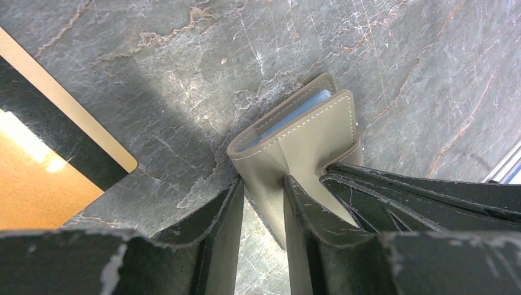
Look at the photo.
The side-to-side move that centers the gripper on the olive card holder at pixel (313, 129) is 2.8 centimeters to the right.
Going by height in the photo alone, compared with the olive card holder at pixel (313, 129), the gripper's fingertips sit lower.
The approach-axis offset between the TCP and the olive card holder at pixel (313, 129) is 1.6 centimeters.
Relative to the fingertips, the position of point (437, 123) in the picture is higher.
